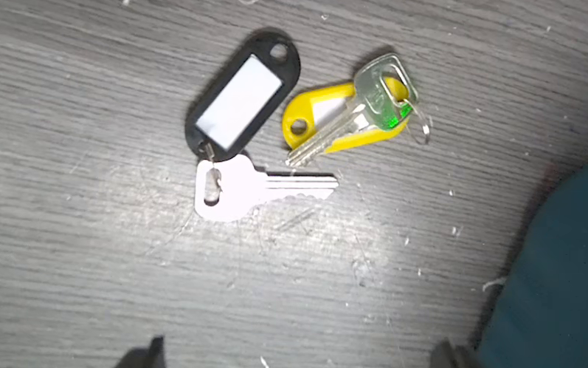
[INFO] nearer the camera, the black-tagged key at (243, 102) or the point at (347, 252): the black-tagged key at (243, 102)
[INFO] nearer the camera, the point at (85, 21) or the yellow-tagged key at (341, 117): the point at (85, 21)
[INFO] nearer the camera, the point at (79, 304) or the point at (223, 72): the point at (223, 72)
[INFO] nearer the camera, the point at (18, 97) or the point at (109, 367): the point at (18, 97)
[INFO] the point at (87, 352) distance to camera: 195mm
[INFO] direct distance the point at (87, 352)–the point at (79, 304): 20mm
